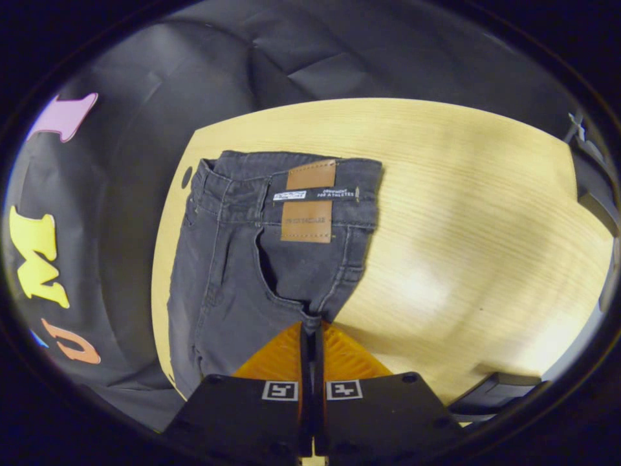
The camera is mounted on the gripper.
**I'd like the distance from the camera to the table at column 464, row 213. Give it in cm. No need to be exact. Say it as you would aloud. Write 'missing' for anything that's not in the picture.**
Eleven centimetres

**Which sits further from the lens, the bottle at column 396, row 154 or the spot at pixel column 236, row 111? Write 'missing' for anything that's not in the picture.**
missing

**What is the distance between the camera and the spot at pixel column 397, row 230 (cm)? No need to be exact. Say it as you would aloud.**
Thirteen centimetres

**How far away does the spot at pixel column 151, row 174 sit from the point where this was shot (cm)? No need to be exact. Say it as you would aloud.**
Forty-one centimetres

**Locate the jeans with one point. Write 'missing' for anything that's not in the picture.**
column 257, row 246

